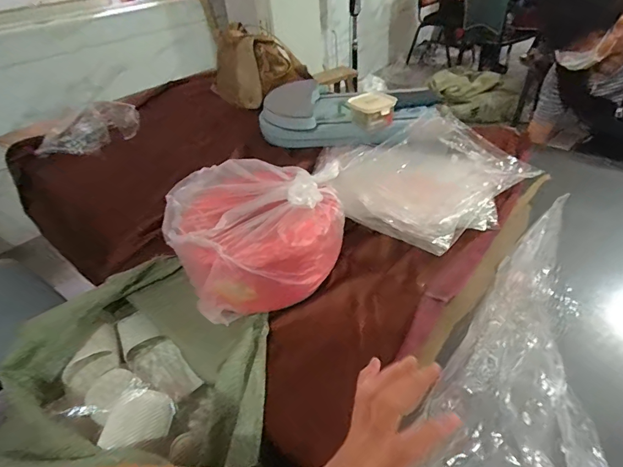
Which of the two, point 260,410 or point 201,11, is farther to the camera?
point 201,11

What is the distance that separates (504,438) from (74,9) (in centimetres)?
225.7

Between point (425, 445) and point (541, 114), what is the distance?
1.280m

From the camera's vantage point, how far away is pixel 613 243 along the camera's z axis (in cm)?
90.3

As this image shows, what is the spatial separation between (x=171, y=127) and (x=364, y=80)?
1825 mm

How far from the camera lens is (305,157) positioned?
3.502 ft

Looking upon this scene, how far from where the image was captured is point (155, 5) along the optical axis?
6.433ft

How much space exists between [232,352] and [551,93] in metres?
1.208

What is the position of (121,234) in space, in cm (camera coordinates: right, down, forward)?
(-78.6, 0.3, 162.9)

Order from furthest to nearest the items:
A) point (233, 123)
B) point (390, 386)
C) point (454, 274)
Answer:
point (233, 123) > point (454, 274) > point (390, 386)

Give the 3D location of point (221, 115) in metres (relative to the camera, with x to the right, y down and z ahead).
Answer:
(-0.307, -0.402, 1.341)

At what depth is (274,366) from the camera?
1.890ft

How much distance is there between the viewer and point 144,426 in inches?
23.06

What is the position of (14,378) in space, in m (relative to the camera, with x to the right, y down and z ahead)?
(-0.477, 0.233, 0.632)

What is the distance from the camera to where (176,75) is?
7.784ft

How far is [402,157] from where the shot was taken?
93.6cm

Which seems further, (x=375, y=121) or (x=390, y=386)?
(x=375, y=121)

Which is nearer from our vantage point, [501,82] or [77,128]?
[77,128]

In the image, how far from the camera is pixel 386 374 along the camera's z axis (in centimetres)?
34.8

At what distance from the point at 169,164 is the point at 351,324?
3.358 feet

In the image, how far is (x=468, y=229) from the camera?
752mm

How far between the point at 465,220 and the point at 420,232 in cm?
10.7

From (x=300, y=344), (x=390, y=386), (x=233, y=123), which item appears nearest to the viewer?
(x=390, y=386)
